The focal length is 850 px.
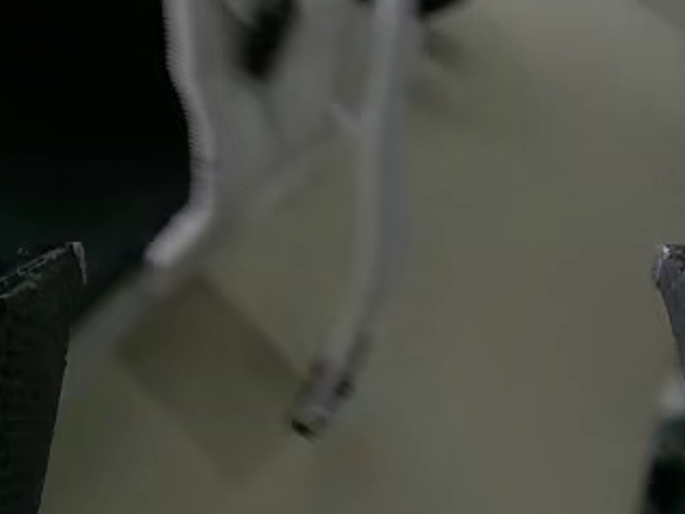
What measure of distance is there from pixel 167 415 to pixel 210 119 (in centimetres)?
5.5

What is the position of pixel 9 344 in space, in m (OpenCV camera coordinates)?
(-0.030, 0.008, 0.077)

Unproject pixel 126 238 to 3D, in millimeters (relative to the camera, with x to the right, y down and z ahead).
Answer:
(-33, -3, 128)

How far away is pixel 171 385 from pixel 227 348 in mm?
14

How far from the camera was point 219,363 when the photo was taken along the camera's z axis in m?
0.16

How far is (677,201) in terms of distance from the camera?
10.06 inches

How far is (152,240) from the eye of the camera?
13.0 centimetres

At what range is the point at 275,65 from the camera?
0.13 metres

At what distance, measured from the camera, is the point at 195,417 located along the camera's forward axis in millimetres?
152

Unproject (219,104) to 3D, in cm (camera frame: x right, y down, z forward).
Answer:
(-1.8, -2.3, 12.5)

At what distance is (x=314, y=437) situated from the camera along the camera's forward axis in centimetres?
16.0

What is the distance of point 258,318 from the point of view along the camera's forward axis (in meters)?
0.17

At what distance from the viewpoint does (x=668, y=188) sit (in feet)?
0.84

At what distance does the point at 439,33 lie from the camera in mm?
243
